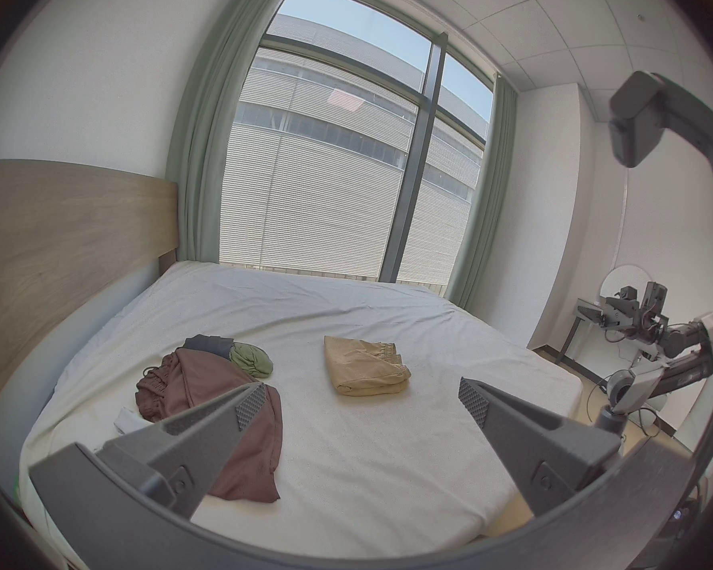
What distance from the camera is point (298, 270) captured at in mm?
1535

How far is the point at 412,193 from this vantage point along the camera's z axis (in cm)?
156.3

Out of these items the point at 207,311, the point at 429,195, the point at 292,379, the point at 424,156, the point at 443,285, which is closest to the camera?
the point at 292,379

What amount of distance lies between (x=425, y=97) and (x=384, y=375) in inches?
84.09

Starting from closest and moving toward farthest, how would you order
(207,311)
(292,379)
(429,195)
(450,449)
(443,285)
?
1. (450,449)
2. (292,379)
3. (207,311)
4. (429,195)
5. (443,285)

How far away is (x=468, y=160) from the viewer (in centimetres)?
179.2

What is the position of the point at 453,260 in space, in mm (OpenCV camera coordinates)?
(1031, -261, 2067)

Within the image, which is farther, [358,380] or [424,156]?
[424,156]

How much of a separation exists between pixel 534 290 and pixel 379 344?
1.802 meters

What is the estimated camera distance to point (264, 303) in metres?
0.871

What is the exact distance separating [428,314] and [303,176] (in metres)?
1.245

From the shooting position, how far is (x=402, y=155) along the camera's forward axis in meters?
1.569

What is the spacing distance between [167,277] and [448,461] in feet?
4.276

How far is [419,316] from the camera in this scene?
115.0 cm

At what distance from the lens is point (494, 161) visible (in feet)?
5.487

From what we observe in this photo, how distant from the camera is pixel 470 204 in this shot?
194.6 centimetres

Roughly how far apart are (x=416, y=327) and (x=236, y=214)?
1306 millimetres

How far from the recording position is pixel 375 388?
52.6 cm

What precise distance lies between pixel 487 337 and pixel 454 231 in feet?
4.148

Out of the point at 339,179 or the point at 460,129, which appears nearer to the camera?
the point at 339,179

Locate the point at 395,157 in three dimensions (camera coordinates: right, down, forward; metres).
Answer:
(0.325, -1.070, 1.552)

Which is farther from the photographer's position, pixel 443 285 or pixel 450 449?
pixel 443 285

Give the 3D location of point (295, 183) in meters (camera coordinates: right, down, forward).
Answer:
(-0.426, -0.707, 1.318)
